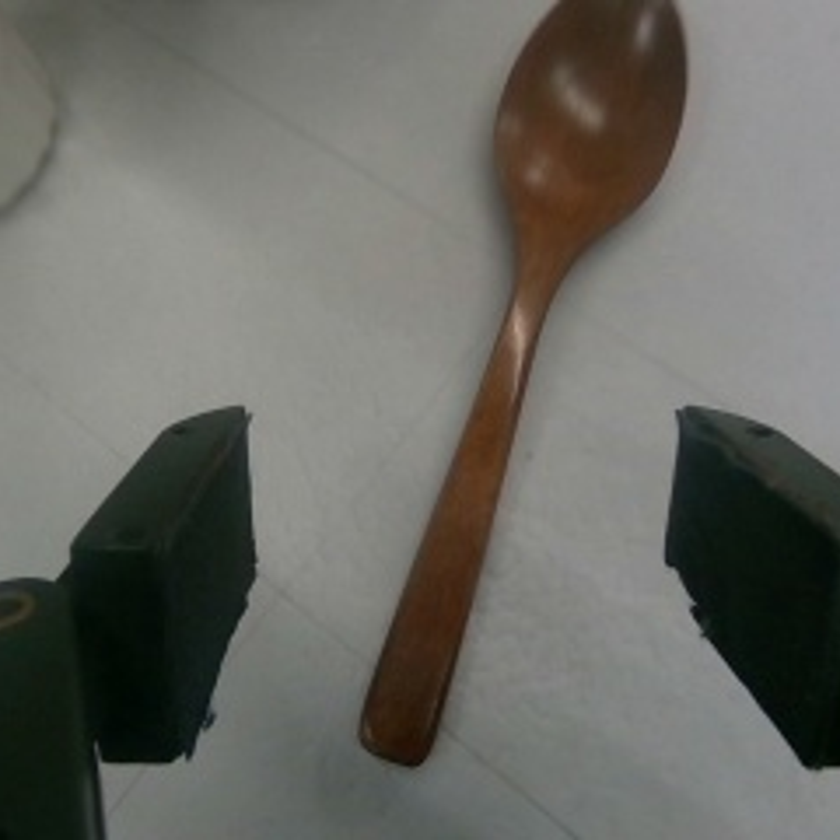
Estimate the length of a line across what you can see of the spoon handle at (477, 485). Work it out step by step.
Physical span ≈ 10.9 cm
Endpoints: (386, 758), (548, 274)
Apparent span = √((548 − 386)² + (758 − 274)²) = 510 px
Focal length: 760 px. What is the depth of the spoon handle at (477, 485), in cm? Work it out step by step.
Depth = focal length × physical span ÷ apparent span = 760 × 10.9 ÷ 510 = 16.2 cm
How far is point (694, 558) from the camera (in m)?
0.095
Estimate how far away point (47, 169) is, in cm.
20.1
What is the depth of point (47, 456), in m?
0.184
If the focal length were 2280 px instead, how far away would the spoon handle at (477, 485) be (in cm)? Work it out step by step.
Depth = focal length × physical span ÷ apparent span = 2280 × 10.9 ÷ 510 = 48.7 cm
